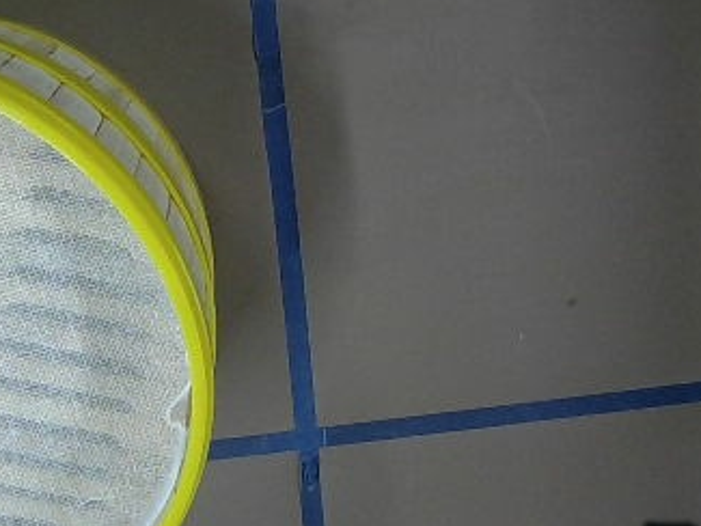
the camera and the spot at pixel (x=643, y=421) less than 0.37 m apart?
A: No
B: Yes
A
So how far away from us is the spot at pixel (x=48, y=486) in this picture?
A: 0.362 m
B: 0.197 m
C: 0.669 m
A
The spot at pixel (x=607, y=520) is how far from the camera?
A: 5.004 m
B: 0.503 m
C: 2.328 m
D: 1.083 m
B
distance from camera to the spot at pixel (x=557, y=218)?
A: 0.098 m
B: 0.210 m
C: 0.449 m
C
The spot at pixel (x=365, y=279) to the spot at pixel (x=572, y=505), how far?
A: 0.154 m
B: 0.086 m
A
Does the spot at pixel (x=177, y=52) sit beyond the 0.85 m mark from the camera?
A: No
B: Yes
A
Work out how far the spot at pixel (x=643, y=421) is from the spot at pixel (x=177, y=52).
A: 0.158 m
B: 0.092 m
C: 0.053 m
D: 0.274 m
D
